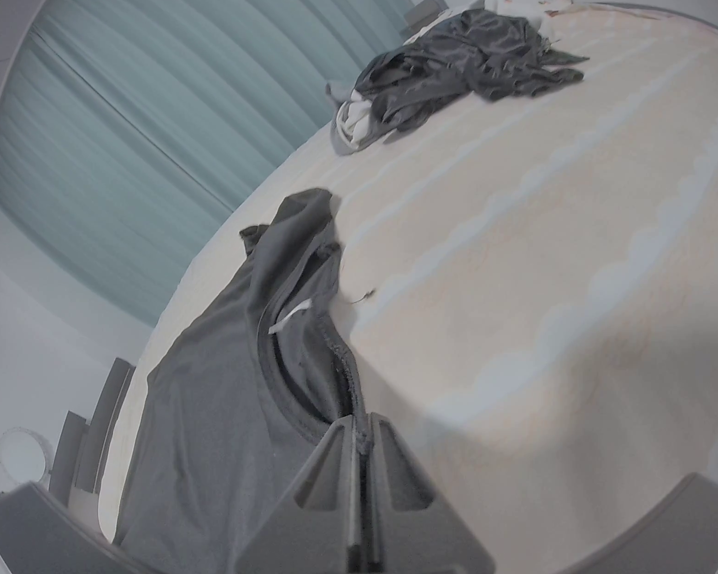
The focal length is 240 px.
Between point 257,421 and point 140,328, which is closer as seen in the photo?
point 257,421

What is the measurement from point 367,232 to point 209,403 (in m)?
0.220

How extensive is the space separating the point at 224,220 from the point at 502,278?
1.797m

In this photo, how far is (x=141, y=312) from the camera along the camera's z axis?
73.02 inches

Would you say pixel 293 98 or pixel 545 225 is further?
pixel 293 98

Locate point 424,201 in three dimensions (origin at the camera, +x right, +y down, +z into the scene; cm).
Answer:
(4.9, -6.4, 17.1)

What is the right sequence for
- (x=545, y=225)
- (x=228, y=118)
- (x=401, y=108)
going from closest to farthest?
(x=545, y=225) → (x=401, y=108) → (x=228, y=118)

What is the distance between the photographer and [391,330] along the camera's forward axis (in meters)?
0.125

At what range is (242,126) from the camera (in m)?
1.174

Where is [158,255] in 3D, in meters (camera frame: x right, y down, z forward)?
(-1.601, -0.266, 1.555)

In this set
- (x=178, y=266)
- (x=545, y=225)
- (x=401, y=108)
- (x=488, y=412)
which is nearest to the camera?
(x=488, y=412)

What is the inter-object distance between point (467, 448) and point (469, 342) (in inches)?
1.69

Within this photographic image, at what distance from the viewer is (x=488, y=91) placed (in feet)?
0.636

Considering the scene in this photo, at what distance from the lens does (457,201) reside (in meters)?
0.149

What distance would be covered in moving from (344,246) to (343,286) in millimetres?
47

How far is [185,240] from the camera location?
1541 millimetres

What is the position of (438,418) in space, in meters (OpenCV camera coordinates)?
(0.032, 0.053, 0.085)

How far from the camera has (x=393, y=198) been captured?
200 millimetres

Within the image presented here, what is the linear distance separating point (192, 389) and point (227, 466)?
13.8 centimetres

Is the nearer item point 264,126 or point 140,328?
point 264,126

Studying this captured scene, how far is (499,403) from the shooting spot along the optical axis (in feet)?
0.245

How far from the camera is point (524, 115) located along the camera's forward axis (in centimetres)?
15.6
